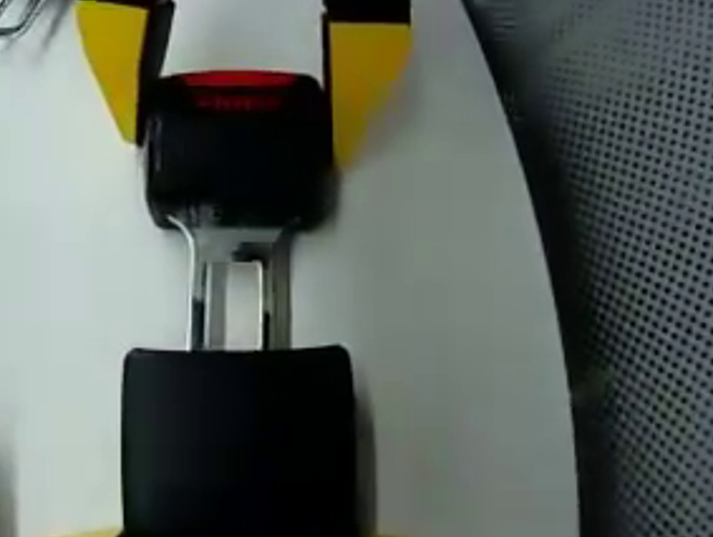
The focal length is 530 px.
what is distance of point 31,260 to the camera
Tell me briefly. Approximately 5.3 inches.
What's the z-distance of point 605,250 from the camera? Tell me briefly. Maybe 6.9 inches.
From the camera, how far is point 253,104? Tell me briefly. Estimated at 5.7 inches.
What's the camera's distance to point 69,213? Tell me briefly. Approximately 5.6 inches.
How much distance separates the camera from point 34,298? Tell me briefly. 5.1 inches.
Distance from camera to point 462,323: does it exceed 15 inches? no
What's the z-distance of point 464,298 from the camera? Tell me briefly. Roughly 6.2 inches from the viewpoint.
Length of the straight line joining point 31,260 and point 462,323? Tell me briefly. About 5.0 inches, straight-line.
